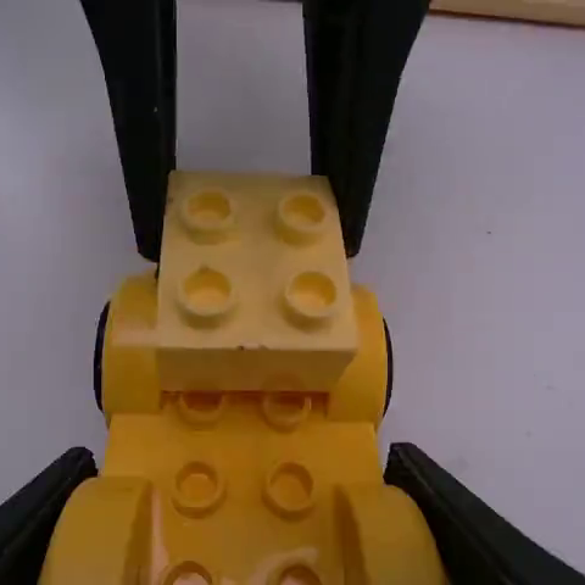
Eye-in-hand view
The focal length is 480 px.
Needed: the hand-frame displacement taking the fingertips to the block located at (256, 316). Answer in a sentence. The move that takes the tool tip to the block located at (256, 316), in its own frame, is 0.2 cm right, 3.6 cm up and 0.1 cm back.
